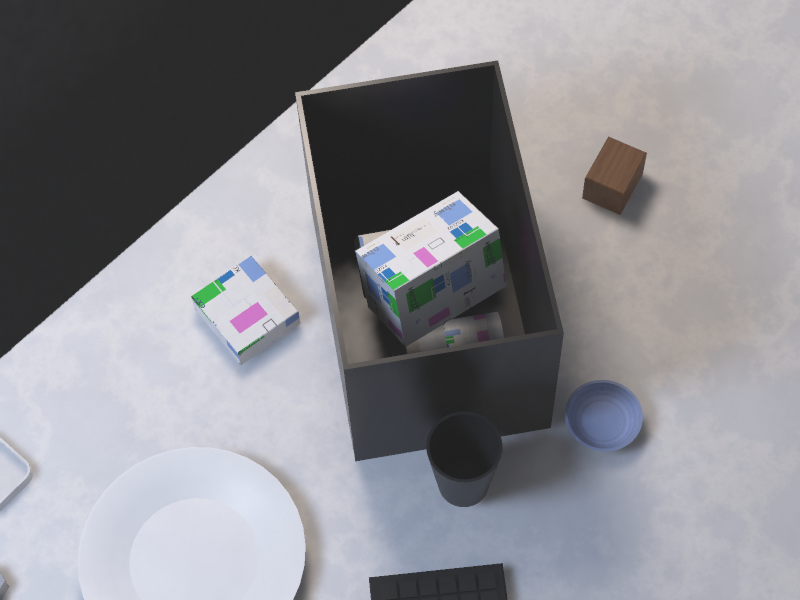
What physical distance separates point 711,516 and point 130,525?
1.873 feet

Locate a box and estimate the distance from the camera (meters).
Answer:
[246, 310], 1.794 meters

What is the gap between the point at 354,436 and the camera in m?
1.691

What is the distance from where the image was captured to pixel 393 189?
6.143 ft

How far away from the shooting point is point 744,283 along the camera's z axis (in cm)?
182.8

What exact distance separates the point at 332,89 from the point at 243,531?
0.441m

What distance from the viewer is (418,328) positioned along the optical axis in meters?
1.645

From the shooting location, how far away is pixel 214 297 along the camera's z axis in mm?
1802

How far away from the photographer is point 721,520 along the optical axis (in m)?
1.711

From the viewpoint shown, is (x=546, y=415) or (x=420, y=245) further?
(x=546, y=415)

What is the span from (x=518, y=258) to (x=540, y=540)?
0.282 meters

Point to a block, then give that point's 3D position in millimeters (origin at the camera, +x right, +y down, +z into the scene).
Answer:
[614,175], at (226, -131, 1840)

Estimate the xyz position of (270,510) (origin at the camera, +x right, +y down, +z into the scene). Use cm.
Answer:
(-12.7, 20.7, 171.3)

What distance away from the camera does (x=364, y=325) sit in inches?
71.40

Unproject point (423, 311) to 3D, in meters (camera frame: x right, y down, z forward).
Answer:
(0.022, 0.011, 1.634)

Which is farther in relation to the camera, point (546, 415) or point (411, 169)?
point (411, 169)

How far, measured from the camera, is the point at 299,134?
6.317 feet

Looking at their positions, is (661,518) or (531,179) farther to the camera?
(531,179)

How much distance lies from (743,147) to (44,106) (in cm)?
76.8
